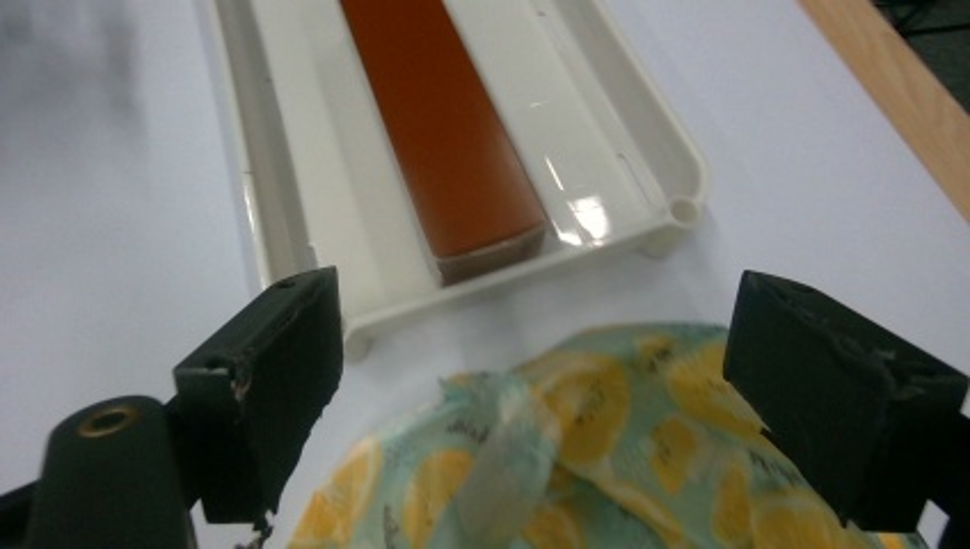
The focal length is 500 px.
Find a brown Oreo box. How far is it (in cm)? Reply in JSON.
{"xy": [465, 179], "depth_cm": 20.4}
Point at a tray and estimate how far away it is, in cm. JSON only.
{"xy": [607, 152], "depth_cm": 28.0}
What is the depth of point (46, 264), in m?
0.25
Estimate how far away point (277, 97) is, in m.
0.29
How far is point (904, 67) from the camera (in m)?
0.34
